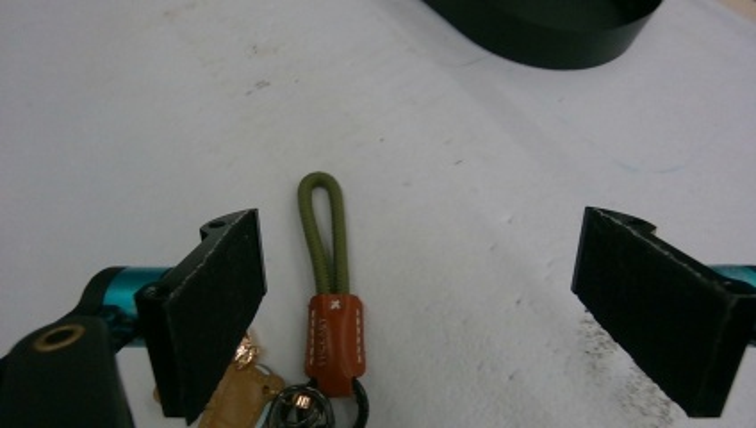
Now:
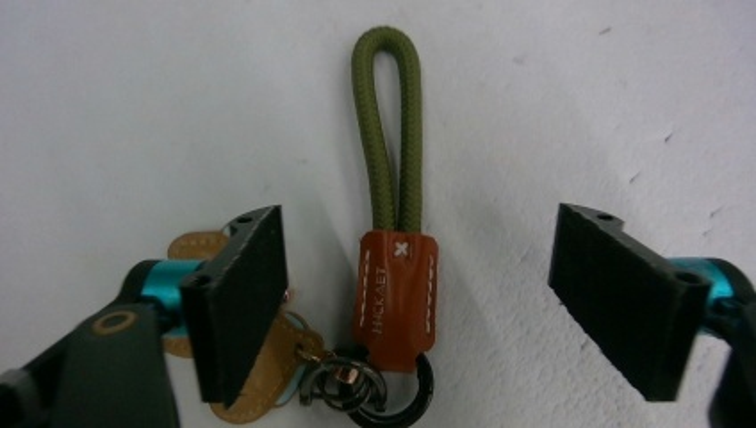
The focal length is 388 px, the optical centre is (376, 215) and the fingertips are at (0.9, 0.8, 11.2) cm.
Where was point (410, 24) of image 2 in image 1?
[335, 169]
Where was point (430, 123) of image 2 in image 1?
[352, 227]
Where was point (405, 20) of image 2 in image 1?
[331, 167]
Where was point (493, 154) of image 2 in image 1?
[396, 242]
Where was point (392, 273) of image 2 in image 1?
[330, 321]
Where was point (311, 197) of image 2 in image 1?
[274, 281]
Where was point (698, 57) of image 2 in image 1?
[517, 172]
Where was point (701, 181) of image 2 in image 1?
[536, 244]
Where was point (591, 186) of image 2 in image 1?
[465, 255]
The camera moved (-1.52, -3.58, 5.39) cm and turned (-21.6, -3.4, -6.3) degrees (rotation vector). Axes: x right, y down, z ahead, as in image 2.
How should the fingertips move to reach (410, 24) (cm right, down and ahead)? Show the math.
Match in image 1: (335, 169)
Lens distortion: small
With the camera's turn undone = (335, 169) rotated by (21.6, 3.4, 6.3) degrees = (369, 3)
Shift in x = 369 - 410 = -41 px
Pixels from centre = 369 - 376 = -7 px
Depth = (focal length * move right - pixels from centre * move ahead) / shift = (388 * (-1.52) - (-7) * 5.39) / (-41) = (-589.76 - (-37.73)) / (-41) = -552.03 / (-41) = 13.5 cm
Right of the camera = (x - centre x) * depth / focal length = (410 - 376) * 13.5 / 388 = 1.2 cm
Down from the camera = (y - centre y) * depth / focal length = (24 - 215) * 13.5 / 388 = -6.6 cm
From the fingertips = (right, down, depth) - fingertips = (1.2, -6.6, 13.5) - (0.9, 0.8, 11.2) = (0.3, -7.4, 2.3) cm
Between the fingers? no
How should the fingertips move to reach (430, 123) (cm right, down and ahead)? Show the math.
Match in image 1: (352, 227)
Lens distortion: small
With the camera's turn undone = (352, 227) rotated by (21.6, 3.4, 6.3) degrees = (382, 74)
Shift in y = 74 - 123 = -49 px
Pixels from centre = 74 - 215 = -141 px
Depth = (focal length * move down - pixels from centre * move ahead) / shift = (388 * (-3.58) - (-141) * 5.39) / (-49) = (-1389.04 - (-759.99)) / (-49) = -629.05 / (-49) = 12.8 cm
Right of the camera = (x - centre x) * depth / focal length = (430 - 376) * 12.8 / 388 = 1.8 cm
Down from the camera = (y - centre y) * depth / focal length = (123 - 215) * 12.8 / 388 = -3.0 cm
From the fingertips = (right, down, depth) - fingertips = (1.8, -3.0, 12.8) - (0.9, 0.8, 11.2) = (0.9, -3.8, 1.6) cm
Between the fingers? no
